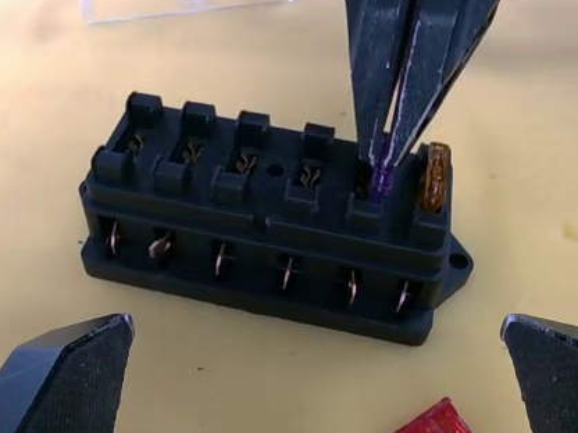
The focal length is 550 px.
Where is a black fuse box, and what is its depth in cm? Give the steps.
Position in the image: (248, 214)
Edge pixels: (86, 176), (466, 252)
Size in the image = sqrt((466 - 86)^2 + (252 - 176)^2) = 388 px
Actual size: about 10.6 cm
Distance from the camera = focal length * actual size / size in the image = 550 * 10.6 / 388 = 15.0 cm
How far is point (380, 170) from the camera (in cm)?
12.6
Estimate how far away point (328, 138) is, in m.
0.142
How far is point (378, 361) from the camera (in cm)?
14.2
